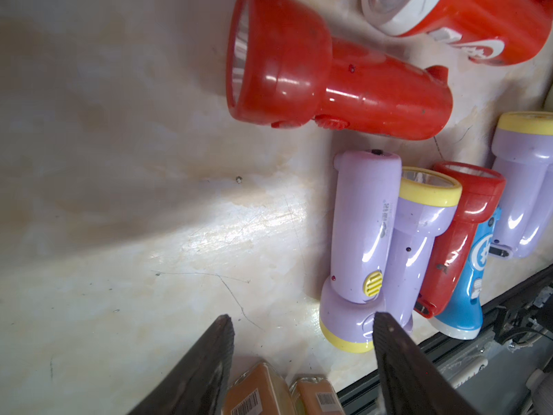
Operator: For this photo, is the outermost lilac plastic flashlight near (361, 233) or the spot at pixel (71, 143) closer to the camera? Answer in a sentence.
Robot: That would be the spot at pixel (71, 143).
Operator: How far back from the lens is the spot at pixel (240, 115)? Report lengths in millimetres. Tell me briefly.
Robot: About 92 millimetres from the camera.
Operator: Identify the one closer to the camera: the spot at pixel (233, 365) or the spot at pixel (184, 80). Answer in a sentence.
Robot: I'd say the spot at pixel (184, 80).
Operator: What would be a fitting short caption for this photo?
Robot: Colorful flashlights on a pale surface
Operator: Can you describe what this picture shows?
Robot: Several red, lilac and blue flashlights lie on a pale, scuffed surface, with dark gripper fingers and some brown boxes at the bottom edge.
Operator: What's the camera depth reading for the spot at pixel (517, 302)? Report lengths in millimetres. Answer in a sentence.
Robot: The spot at pixel (517, 302) sits about 303 millimetres away.
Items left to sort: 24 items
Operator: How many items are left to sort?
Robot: There are 24 items left to sort.
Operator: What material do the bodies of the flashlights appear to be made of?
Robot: They appear to be made of glossy plastic.
